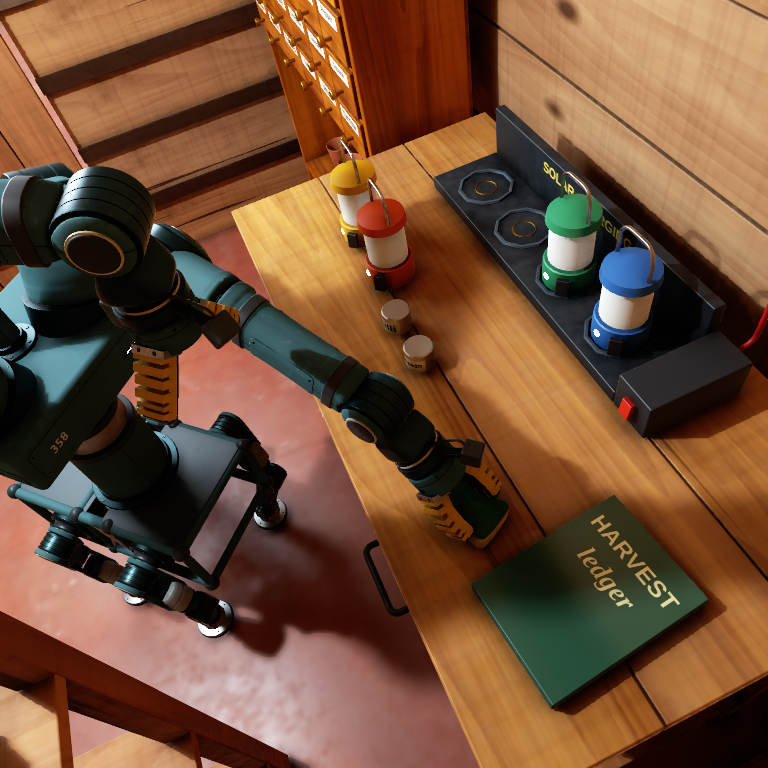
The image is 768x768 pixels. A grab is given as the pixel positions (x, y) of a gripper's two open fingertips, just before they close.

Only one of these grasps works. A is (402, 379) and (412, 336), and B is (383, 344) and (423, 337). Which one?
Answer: A

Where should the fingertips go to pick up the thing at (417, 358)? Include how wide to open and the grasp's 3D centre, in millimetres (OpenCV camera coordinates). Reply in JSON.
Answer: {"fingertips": [[399, 362], [441, 355]], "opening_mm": 67, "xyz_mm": [58, -40, 1032]}

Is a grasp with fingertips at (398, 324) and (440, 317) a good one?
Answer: No

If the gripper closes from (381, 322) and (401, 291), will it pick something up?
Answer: No

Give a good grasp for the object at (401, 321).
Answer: [[378, 326], [417, 318]]

